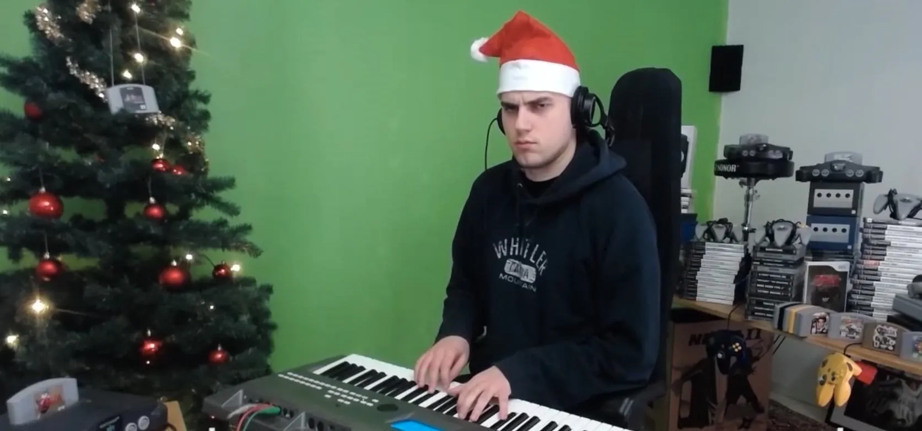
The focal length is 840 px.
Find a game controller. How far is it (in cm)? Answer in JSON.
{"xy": [835, 380], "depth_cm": 220.1}
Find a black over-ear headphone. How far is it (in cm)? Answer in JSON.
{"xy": [576, 110], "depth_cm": 191.9}
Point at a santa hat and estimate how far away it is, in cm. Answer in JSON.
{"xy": [529, 57], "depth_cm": 190.6}
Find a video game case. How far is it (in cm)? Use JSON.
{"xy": [880, 278], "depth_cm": 240.5}
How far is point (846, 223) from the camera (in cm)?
250.3
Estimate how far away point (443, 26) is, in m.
2.84
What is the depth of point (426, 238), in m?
2.91
